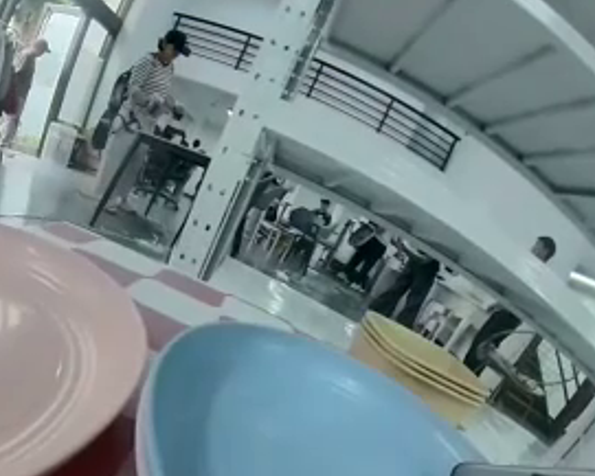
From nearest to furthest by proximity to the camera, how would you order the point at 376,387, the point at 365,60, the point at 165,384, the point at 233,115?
1. the point at 165,384
2. the point at 376,387
3. the point at 233,115
4. the point at 365,60

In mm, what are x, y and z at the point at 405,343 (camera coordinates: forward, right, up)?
(432, 146, -131)

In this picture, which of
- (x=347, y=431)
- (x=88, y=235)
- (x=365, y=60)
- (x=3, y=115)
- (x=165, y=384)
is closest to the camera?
(x=165, y=384)

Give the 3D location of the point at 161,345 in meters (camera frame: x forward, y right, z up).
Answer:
(0.216, -0.097, -0.075)

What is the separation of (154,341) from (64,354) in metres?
0.09

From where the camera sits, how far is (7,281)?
0.527ft

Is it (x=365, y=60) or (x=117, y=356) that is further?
(x=365, y=60)

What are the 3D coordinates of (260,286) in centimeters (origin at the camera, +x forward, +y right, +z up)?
(94.7, -10.3, -13.4)

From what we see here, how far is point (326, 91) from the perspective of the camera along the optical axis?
21.361 ft

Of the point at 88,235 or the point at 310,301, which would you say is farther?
the point at 310,301

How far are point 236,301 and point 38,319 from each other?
266 mm

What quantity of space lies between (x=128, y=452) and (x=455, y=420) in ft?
1.24

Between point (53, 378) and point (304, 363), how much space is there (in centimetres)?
14.5

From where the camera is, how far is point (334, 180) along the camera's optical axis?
93.4 cm

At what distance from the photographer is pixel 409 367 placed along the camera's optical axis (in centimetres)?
32.3

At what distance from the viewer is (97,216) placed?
80.93 inches

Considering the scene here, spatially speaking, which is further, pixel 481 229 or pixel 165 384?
pixel 481 229

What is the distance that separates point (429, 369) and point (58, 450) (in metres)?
0.34

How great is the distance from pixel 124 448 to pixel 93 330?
2.70 inches

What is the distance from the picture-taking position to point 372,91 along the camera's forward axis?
6563 mm

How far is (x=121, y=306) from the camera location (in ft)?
0.55

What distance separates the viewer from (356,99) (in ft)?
21.55

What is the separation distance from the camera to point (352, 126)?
260.83 inches
